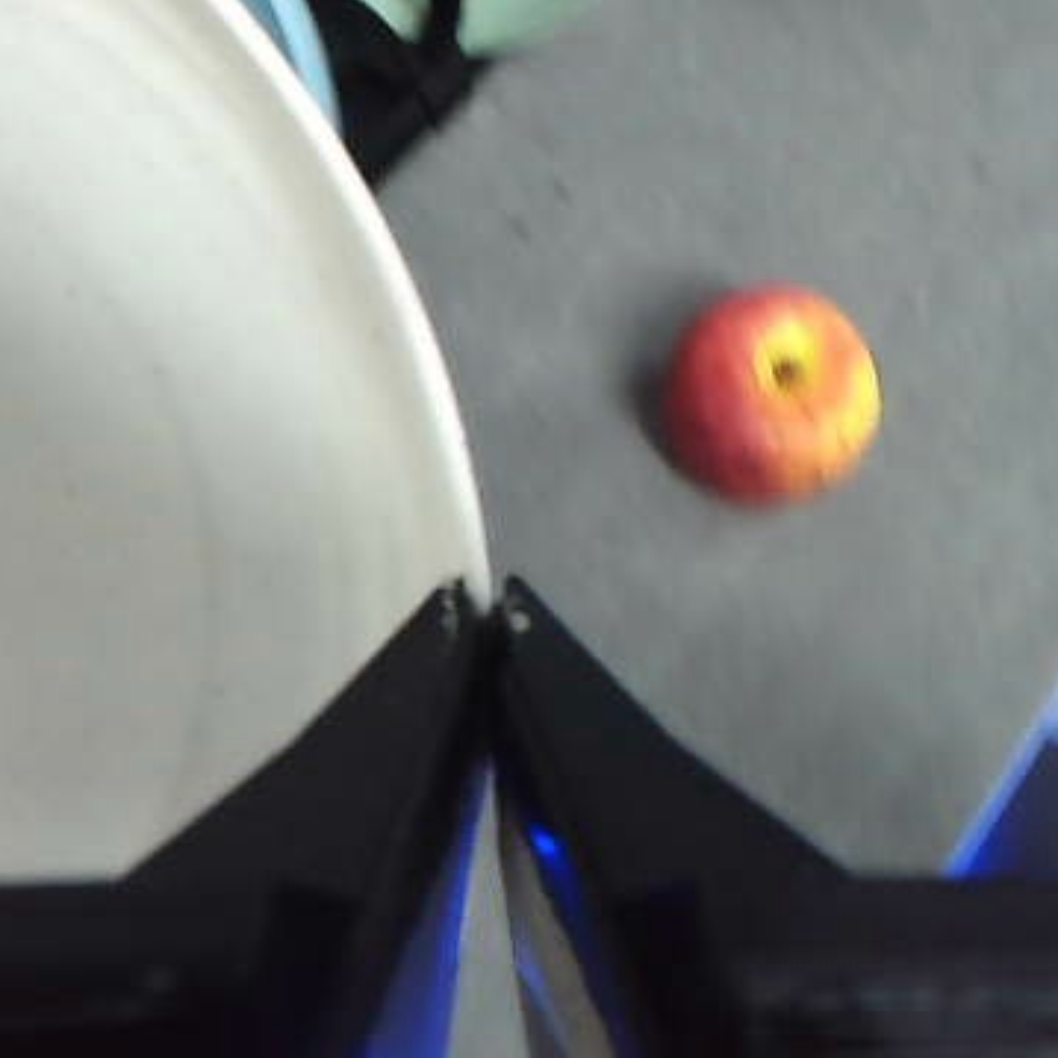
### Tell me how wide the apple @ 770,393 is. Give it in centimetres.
Probably around 7.2 cm.

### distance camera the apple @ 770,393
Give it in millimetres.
Depth: 447 mm.

